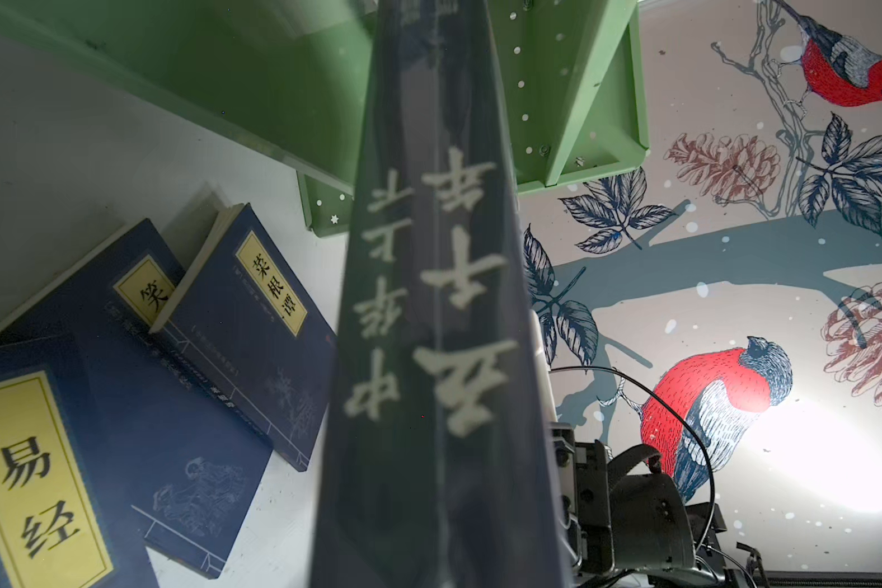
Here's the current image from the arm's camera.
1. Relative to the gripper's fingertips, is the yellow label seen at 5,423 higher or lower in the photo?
higher
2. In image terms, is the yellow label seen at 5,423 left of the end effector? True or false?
true
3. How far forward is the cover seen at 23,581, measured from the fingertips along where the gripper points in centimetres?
3.1
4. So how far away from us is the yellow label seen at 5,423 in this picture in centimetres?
14.9
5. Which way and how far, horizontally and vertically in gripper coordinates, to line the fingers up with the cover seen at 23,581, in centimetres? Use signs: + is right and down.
-15.7, 6.3
